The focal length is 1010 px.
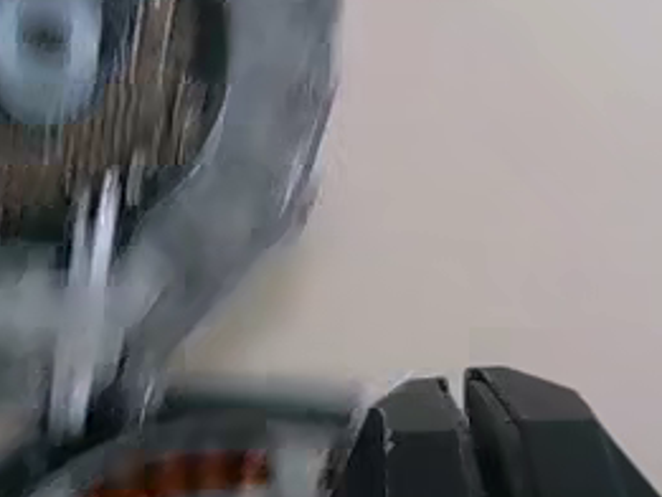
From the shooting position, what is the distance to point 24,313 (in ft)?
0.368

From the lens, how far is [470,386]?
0.091m

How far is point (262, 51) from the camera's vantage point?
13.9 cm

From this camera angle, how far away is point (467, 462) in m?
0.078

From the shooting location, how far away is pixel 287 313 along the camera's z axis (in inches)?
6.92

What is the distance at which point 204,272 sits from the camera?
0.135 metres

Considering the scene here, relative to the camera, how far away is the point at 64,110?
123mm
